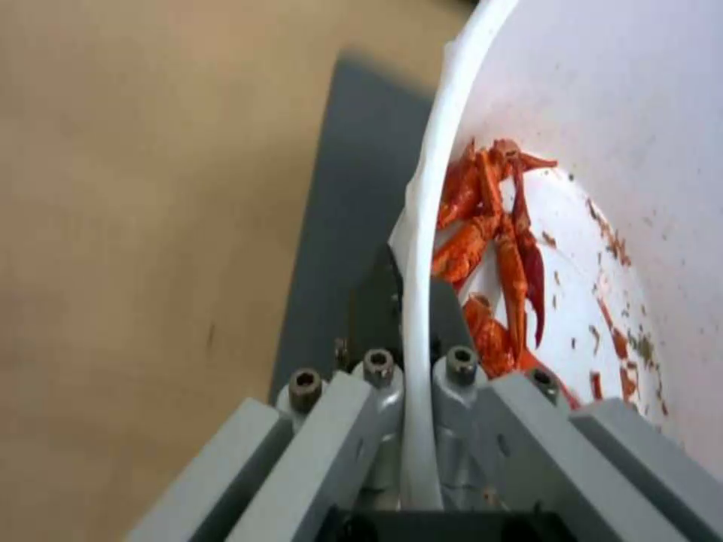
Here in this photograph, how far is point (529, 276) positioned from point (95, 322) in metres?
0.222

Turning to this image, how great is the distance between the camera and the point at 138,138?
204mm

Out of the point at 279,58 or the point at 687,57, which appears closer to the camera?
the point at 687,57

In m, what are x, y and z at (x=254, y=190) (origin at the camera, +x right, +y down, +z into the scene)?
(-0.063, -0.037, 0.218)

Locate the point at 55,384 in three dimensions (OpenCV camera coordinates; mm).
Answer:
(-129, 36, 152)

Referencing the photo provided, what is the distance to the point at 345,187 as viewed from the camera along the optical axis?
240mm

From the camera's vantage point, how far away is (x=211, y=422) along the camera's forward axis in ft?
0.551

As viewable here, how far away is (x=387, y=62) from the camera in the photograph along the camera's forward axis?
301 mm

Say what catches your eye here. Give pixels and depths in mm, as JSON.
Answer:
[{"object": "bowl", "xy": [603, 113], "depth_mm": 197}, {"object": "red scraps", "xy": [511, 271], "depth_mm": 197}, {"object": "mat", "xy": [353, 187], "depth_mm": 242}]

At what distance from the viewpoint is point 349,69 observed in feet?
0.924

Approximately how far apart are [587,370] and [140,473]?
22.9 cm

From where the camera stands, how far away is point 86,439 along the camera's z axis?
5.89 inches

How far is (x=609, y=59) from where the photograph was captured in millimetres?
181

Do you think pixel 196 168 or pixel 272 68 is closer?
pixel 196 168

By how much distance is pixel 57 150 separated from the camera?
18.6 centimetres

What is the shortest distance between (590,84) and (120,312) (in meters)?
0.250

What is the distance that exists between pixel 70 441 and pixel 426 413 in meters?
0.147
